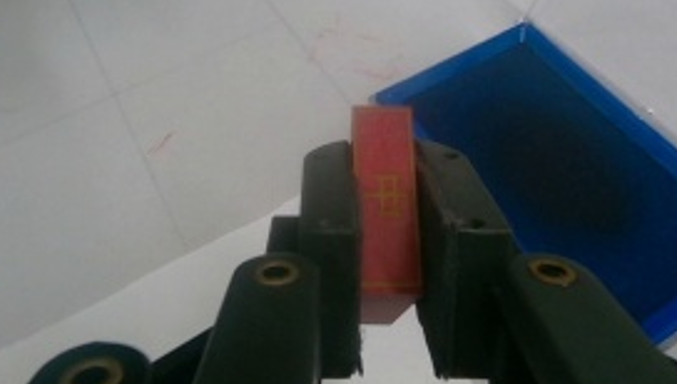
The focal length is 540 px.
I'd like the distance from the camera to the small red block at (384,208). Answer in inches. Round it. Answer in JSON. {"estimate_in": 4}
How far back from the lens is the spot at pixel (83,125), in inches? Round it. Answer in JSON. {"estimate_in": 10}
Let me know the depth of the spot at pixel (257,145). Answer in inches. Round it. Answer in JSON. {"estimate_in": 9}
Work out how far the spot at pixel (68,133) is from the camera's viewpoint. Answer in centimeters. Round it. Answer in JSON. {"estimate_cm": 25}
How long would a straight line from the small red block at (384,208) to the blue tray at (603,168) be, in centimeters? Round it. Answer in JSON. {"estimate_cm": 15}
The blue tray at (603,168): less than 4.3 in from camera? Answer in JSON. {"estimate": false}
